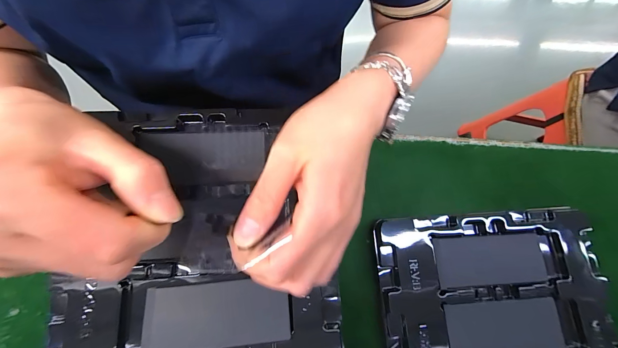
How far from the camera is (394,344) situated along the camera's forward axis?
255 millimetres

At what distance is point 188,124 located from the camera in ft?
0.813

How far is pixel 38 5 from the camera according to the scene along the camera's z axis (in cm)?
17.0

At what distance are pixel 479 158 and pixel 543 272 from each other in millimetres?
129

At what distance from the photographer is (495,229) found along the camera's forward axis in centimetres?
28.6

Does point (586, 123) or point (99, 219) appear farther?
point (586, 123)

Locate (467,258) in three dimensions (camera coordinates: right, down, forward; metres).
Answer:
(0.157, 0.083, 0.272)

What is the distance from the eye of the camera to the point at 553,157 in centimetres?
32.2

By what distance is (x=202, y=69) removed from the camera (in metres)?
0.214

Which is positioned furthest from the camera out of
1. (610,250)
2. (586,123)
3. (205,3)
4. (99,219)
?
(586,123)

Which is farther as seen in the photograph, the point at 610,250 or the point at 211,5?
the point at 610,250

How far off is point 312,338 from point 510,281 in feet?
0.673

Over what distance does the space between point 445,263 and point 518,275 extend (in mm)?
71

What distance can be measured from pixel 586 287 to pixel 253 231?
12.87 inches

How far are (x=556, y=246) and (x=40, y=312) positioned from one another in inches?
20.82

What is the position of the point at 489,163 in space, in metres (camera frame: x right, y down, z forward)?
(0.209, -0.012, 0.319)

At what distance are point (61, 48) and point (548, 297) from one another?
0.477m

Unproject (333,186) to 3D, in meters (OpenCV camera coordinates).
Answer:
(0.013, 0.007, 0.152)

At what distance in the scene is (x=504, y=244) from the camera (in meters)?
0.279

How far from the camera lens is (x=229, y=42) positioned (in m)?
0.205

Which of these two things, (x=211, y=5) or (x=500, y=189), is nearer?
(x=211, y=5)

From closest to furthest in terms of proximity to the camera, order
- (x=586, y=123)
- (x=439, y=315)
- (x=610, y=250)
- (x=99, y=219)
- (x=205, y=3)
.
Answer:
(x=99, y=219), (x=205, y=3), (x=439, y=315), (x=610, y=250), (x=586, y=123)

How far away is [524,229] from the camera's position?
0.286 metres
